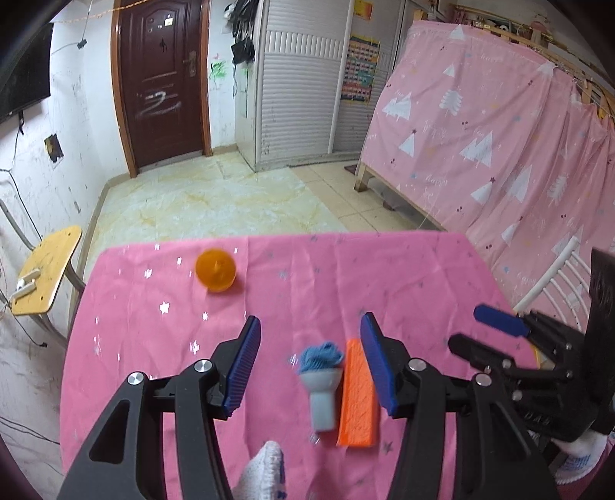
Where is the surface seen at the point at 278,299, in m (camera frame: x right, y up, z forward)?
(-0.030, -0.036, 0.230)

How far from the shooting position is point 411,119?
117.4cm

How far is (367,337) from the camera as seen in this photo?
0.106 metres

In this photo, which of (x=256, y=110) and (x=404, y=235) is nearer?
(x=404, y=235)

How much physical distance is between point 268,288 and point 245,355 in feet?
0.482

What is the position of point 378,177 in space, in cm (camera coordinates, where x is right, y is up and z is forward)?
(50.0, 60.8, 156.0)

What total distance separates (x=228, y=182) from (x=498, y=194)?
1858mm

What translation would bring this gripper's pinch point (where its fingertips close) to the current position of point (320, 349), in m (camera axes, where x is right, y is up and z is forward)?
(0.009, -0.033, 0.044)

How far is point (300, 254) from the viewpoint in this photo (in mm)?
272

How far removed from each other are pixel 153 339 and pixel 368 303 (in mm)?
218

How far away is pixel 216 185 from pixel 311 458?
6.223 ft

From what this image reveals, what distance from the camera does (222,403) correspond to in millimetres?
62

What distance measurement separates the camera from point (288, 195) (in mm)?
1680

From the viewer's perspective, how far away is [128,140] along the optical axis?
1.490 meters

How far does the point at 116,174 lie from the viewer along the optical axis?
1.640 metres

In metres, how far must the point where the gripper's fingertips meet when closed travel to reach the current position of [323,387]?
0.062

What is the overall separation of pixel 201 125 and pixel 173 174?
0.552 metres

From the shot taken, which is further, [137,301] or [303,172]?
[303,172]

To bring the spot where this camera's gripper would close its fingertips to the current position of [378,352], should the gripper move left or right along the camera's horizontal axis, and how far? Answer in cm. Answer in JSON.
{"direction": "right", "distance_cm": 2.8}

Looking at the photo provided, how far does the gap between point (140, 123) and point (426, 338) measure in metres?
2.498

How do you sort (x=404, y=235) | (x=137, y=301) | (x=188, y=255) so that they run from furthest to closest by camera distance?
1. (x=404, y=235)
2. (x=188, y=255)
3. (x=137, y=301)

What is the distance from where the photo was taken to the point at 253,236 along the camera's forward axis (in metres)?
0.282

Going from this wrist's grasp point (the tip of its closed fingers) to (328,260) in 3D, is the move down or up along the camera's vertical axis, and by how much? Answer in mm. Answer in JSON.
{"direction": "up", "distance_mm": 37}

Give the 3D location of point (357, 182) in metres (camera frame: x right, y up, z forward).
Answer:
(0.387, 0.635, 1.771)

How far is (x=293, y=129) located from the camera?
174.1 centimetres

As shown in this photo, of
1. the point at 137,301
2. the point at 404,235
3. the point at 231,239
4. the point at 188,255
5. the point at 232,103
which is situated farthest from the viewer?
the point at 232,103

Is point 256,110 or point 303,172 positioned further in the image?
point 303,172
